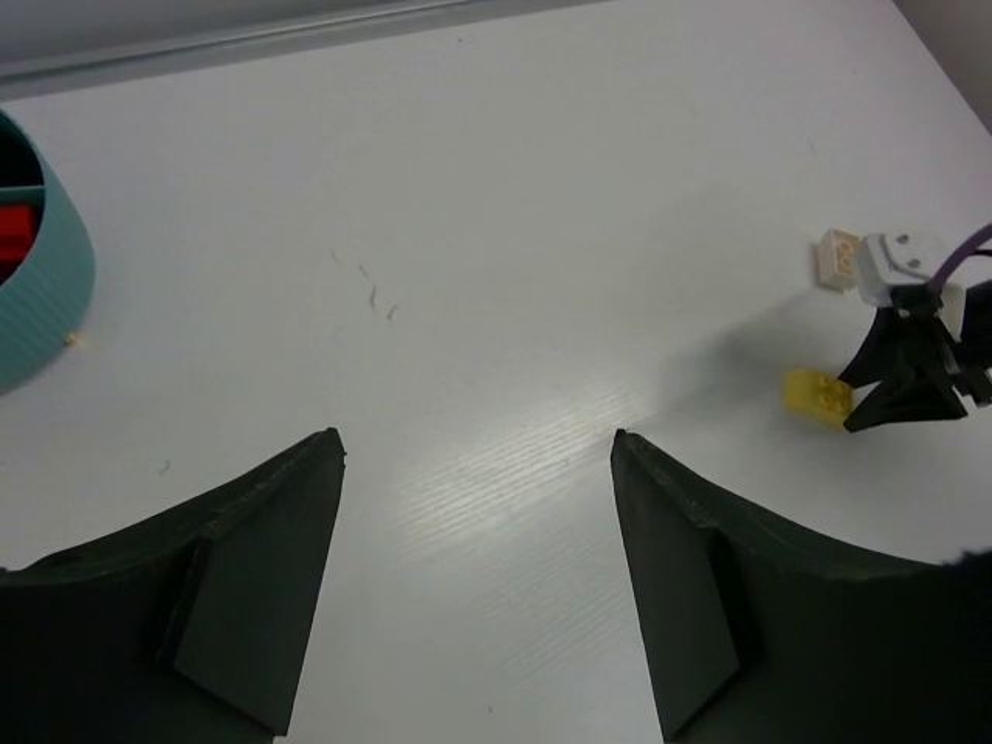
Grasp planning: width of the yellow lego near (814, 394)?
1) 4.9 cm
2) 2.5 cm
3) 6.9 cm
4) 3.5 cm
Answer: 4
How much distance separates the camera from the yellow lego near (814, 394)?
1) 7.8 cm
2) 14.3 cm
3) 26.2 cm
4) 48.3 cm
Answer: 4
